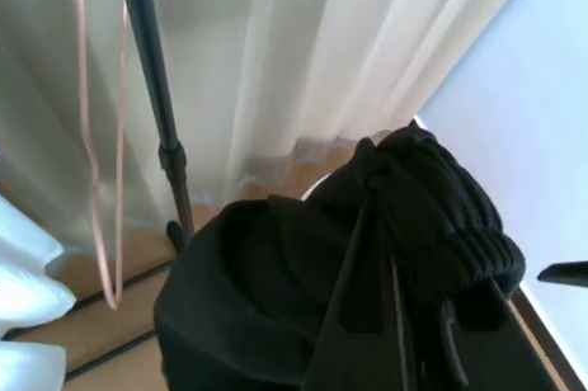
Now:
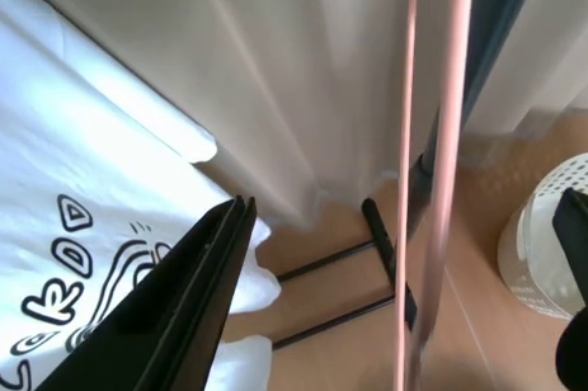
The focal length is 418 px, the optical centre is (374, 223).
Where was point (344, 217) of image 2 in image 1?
[150, 241]
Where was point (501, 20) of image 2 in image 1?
[149, 48]
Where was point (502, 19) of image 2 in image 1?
[149, 47]
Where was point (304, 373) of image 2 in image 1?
out of view
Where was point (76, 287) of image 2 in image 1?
out of view
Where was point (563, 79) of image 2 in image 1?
[320, 114]
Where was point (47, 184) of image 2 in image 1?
out of view
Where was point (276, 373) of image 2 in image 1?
out of view
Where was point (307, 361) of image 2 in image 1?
[115, 382]
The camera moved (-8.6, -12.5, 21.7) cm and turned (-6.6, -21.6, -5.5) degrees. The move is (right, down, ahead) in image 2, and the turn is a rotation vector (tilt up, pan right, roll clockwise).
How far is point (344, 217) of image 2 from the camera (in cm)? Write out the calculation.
In image 1: (150, 241)
Lens distortion: small
With the camera's turn undone = (150, 241) rotated by (6.6, 21.6, 5.5) degrees = (327, 181)
Parallax in y = 181 - 217 = -36 px
Pixels from centre = 181 - 223 = -42 px
Depth = (focal length × move down - pixels from centre × move ahead) / parallax = (418 × (-12.5) - (-42) × 21.7) / (-36) = (-5225 - (-911.4)) / (-36) = -4313.6 / (-36) = 119.8 cm
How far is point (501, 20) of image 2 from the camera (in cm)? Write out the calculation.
In image 1: (149, 48)
Lens distortion: small
With the camera's turn undone = (149, 48) rotated by (6.6, 21.6, 5.5) degrees = (336, -1)
Parallax in x = 336 - 501 = -165 px
Pixels from centre = 336 - 374 = -38 px
Depth = (focal length × move right - pixels from centre × move ahead) / parallax = (418 × (-8.6) - (-38) × 21.7) / (-165) = (-3594.8 - (-824.6)) / (-165) = -2770.2 / (-165) = 16.8 cm
